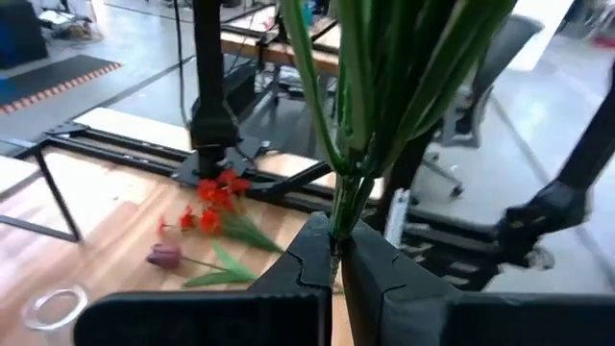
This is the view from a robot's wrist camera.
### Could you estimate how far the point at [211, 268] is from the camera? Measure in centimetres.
49 cm

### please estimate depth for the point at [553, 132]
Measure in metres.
3.40 m

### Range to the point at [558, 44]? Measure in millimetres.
5079 mm

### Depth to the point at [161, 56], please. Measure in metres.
3.37 m

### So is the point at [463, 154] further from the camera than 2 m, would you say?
yes

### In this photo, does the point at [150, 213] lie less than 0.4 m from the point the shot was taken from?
no

